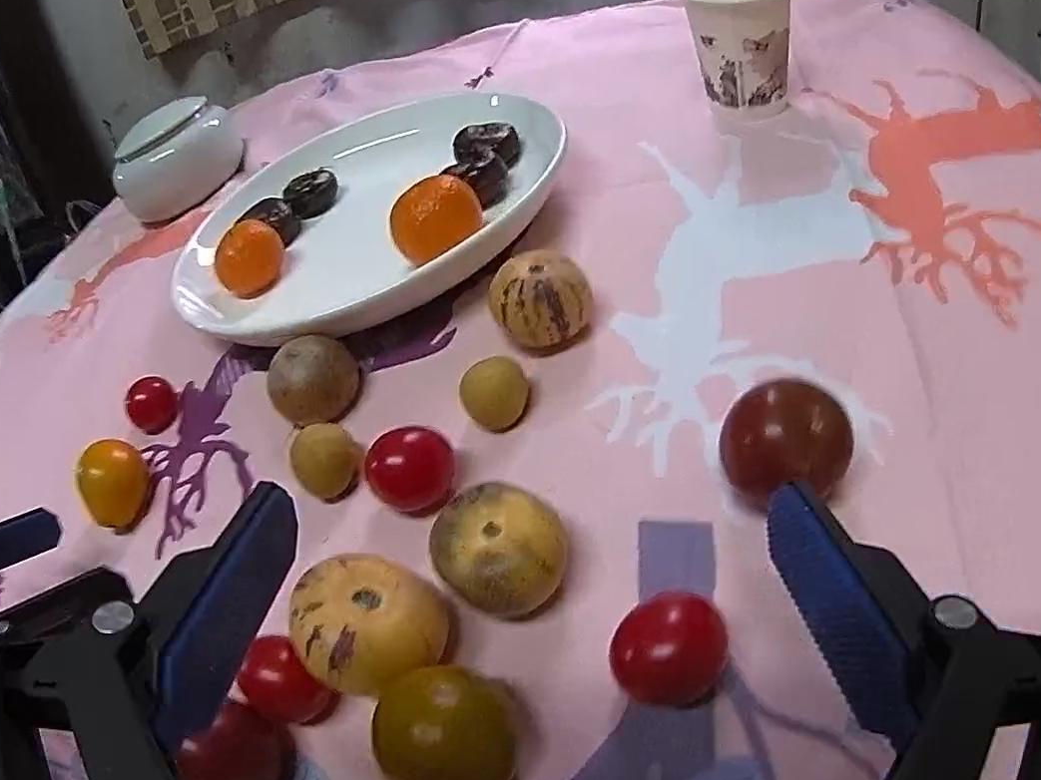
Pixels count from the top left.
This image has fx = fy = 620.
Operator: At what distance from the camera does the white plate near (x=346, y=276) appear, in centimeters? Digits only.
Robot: 33
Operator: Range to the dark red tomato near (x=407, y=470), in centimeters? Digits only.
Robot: 20
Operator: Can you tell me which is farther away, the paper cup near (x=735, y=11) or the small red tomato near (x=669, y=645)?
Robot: paper cup
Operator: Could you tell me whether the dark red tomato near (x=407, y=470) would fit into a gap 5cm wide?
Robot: yep
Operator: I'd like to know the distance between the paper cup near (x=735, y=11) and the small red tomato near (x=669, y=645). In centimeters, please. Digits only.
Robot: 32
